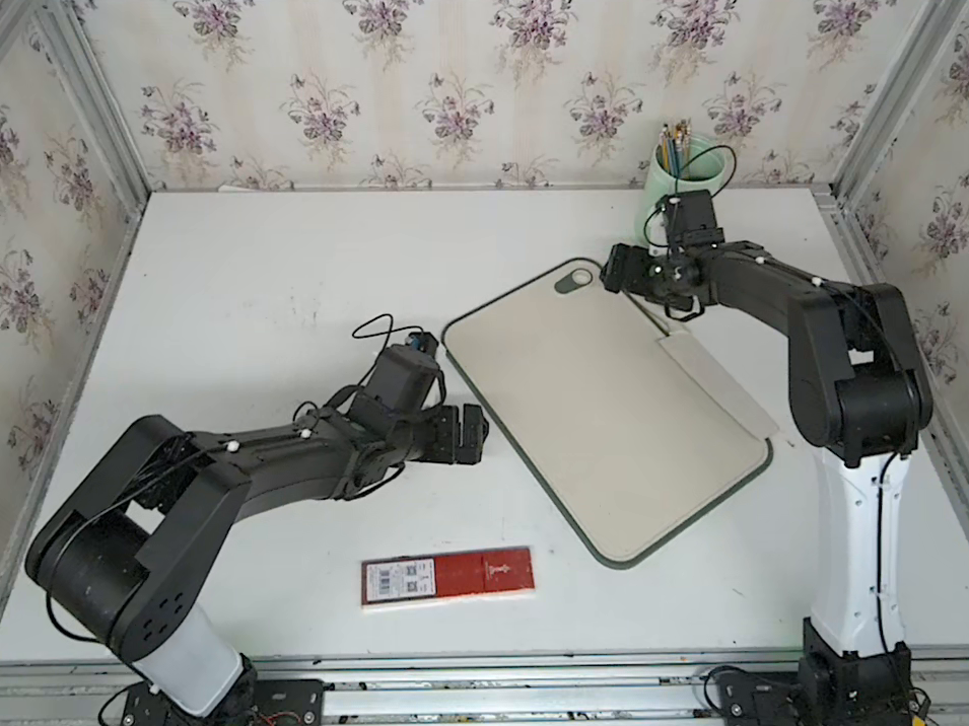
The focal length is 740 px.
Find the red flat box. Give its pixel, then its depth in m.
(428, 576), 0.824 m
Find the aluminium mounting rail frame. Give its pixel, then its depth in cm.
(510, 715), 76.3 cm
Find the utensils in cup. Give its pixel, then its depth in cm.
(675, 141), 104.9 cm
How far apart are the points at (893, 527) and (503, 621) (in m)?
0.416
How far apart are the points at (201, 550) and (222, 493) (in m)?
0.036
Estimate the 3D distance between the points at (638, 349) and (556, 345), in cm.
11.3
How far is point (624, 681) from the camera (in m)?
0.780
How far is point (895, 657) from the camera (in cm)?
65.2
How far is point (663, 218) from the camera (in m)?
0.926
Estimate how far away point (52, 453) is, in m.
0.977
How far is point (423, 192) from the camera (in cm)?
126.1
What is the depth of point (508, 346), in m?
1.026
